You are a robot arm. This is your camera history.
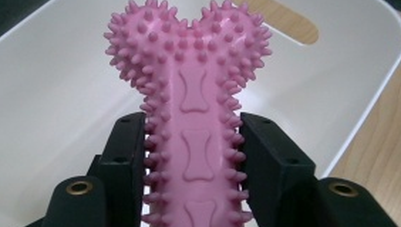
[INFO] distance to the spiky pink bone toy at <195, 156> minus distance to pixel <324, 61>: -0.161 meters.
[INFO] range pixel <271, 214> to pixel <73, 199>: 0.048 meters.
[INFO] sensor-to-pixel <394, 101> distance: 0.344 meters.
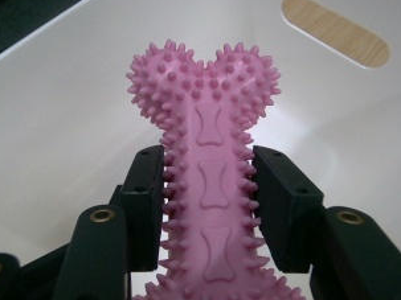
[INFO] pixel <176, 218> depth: 0.084 meters.
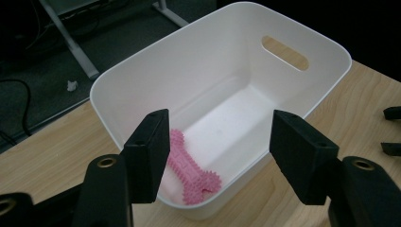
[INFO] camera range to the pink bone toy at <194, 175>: 0.275 meters.
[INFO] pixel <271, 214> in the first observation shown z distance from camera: 0.079 meters.
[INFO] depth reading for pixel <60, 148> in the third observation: 0.342 meters.
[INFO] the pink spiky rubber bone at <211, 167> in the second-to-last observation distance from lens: 0.091 meters.
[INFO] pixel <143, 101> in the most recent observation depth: 0.293 meters.
